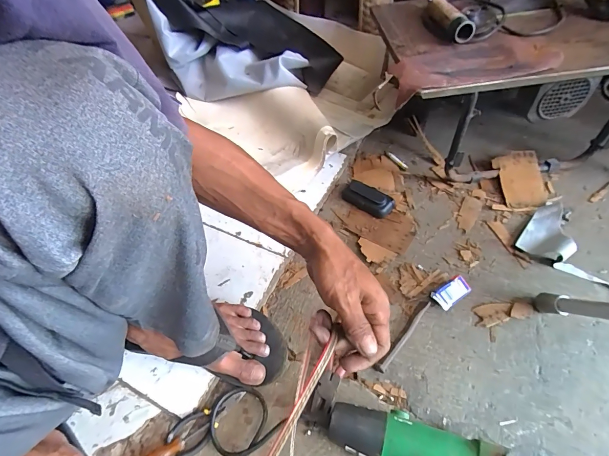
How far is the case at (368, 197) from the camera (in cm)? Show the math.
Endpoints: (345, 186), (391, 211)
Actual size ≈ 10.7 cm
Size in the image = √((391 − 345)² + (211 − 186)²) = 52 px
Focal length ≈ 330 px
Distance from the camera = focal length × actual size ÷ size in the image = 330 × 10.7 ÷ 52 = 67.9 cm
